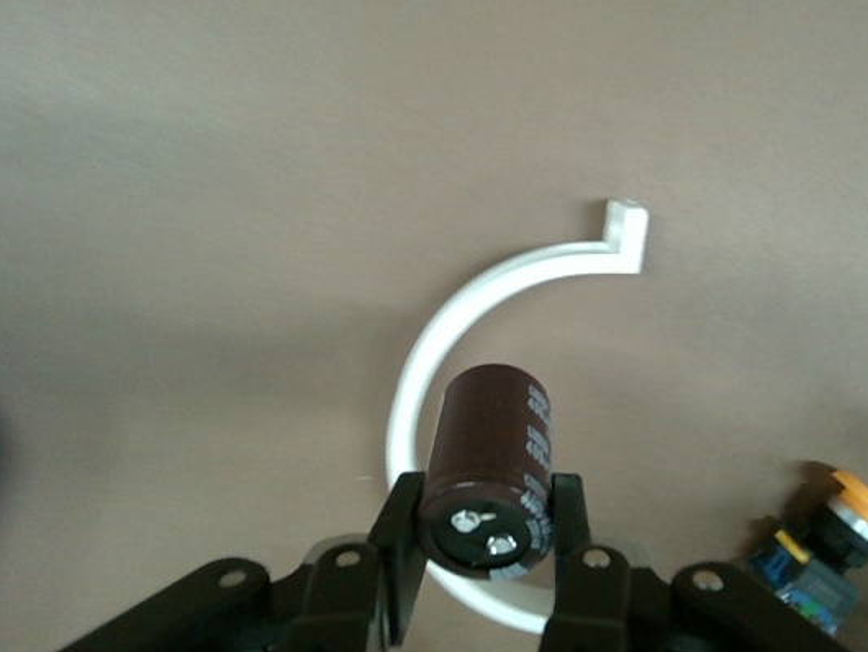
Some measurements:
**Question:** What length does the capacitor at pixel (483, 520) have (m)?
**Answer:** 0.054 m

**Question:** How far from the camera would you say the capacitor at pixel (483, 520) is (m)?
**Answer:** 0.137 m

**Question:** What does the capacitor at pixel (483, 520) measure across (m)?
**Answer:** 0.028 m

